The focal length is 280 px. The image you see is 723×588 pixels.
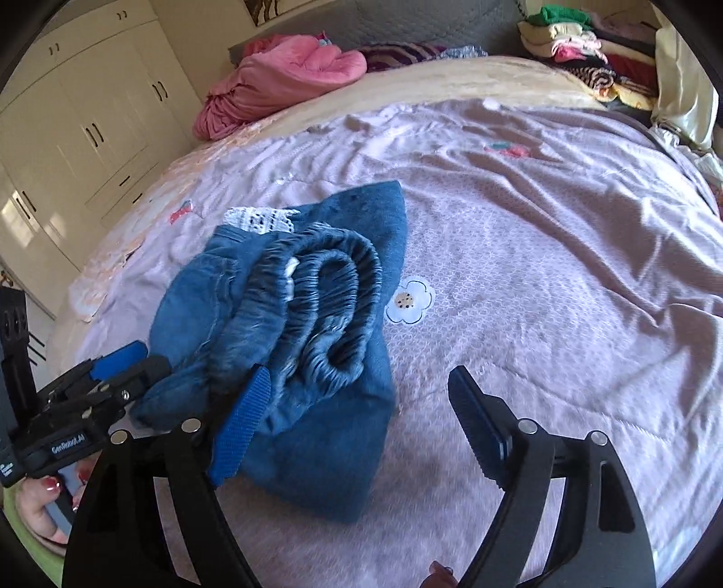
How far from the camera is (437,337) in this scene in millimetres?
153

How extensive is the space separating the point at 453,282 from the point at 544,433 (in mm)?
120

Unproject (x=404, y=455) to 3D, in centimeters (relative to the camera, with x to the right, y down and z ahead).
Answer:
(2.1, 7.5, 11.7)

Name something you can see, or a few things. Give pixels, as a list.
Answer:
- wardrobe (89, 113)

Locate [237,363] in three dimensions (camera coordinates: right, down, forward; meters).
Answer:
(-0.057, 0.030, 0.118)

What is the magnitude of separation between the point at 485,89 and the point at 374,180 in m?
0.531

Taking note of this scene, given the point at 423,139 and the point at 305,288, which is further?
the point at 423,139

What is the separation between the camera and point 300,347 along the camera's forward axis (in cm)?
12.5

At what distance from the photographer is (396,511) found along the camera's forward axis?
0.097m

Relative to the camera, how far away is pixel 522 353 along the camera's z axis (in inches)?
5.12

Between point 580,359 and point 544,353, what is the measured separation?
24 mm

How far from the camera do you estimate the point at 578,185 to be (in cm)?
17.2

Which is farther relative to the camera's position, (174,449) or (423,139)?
(423,139)

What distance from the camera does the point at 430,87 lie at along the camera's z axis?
0.573 m

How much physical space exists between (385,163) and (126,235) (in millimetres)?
867

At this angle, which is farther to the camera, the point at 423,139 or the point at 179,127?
the point at 179,127

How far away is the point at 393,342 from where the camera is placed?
16.0 centimetres

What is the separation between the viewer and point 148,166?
166.7 cm
